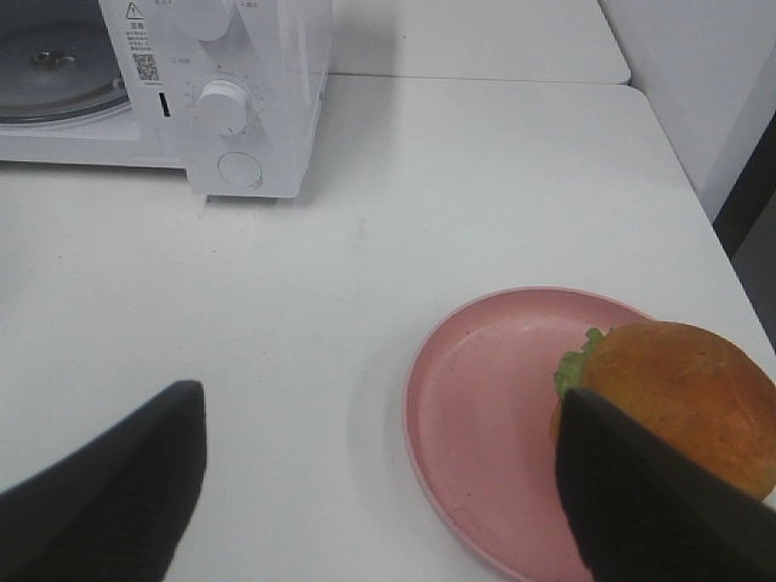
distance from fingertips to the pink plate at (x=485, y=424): 27.0 centimetres.
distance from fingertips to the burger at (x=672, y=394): 19.0 centimetres.
